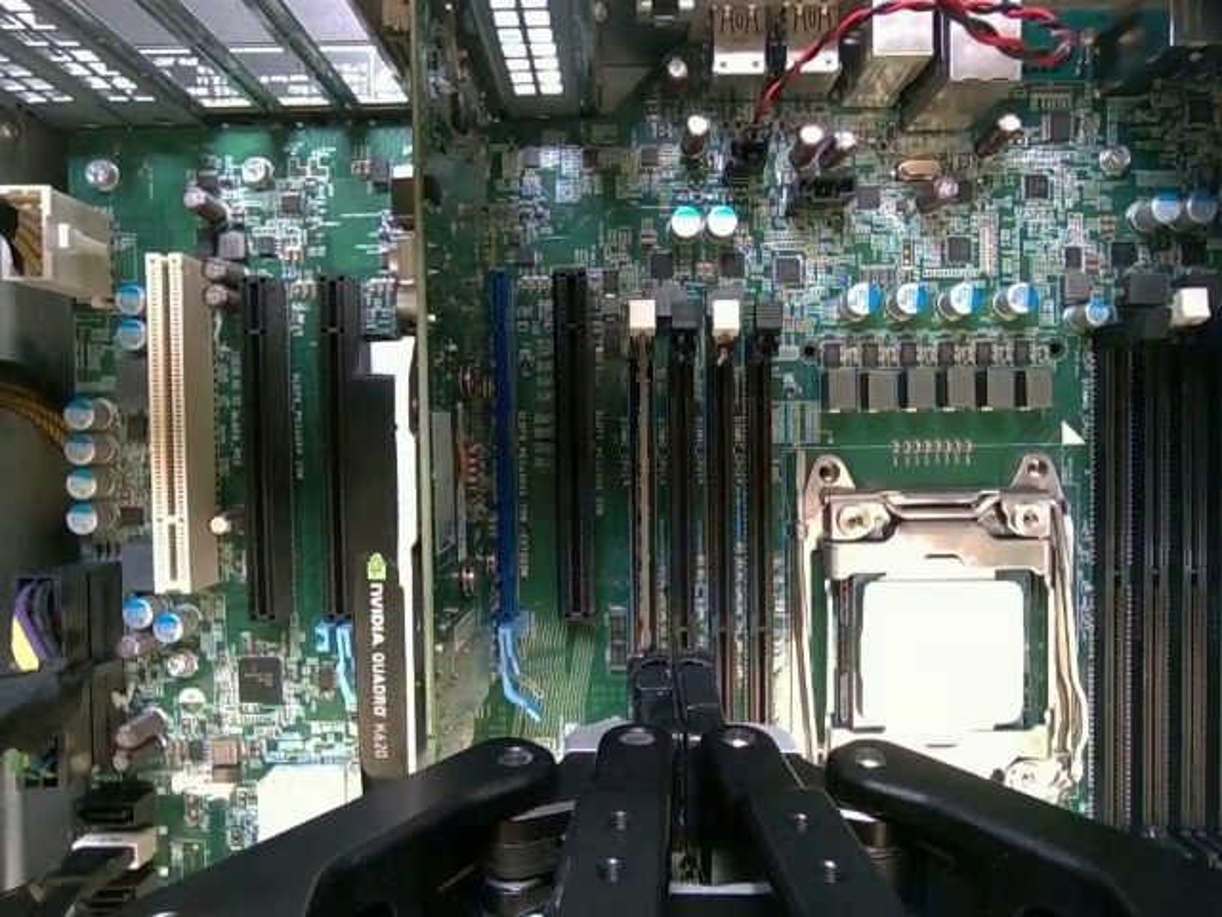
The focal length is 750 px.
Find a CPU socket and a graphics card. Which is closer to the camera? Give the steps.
CPU socket: at (938, 640), depth ≈ 19.7 cm
Graphics card: at (382, 572), depth ≈ 13.3 cm
Compare the depths: 13.3 < 19.7
Answer: graphics card
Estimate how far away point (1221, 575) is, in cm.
20.1
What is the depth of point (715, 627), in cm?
20.2
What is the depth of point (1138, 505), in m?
0.201
